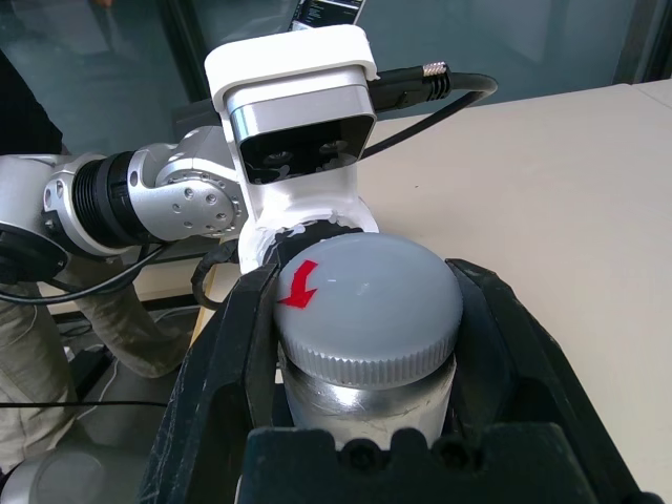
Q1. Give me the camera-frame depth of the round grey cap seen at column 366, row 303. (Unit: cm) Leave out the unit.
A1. 10.4

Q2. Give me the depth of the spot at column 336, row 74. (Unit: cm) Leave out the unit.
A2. 13.8

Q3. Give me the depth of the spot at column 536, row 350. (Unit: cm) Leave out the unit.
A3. 8.5

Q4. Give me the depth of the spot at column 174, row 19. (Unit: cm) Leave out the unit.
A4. 87.2

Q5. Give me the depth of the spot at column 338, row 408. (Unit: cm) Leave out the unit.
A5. 10.8

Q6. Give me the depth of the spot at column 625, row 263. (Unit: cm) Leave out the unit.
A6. 35.1

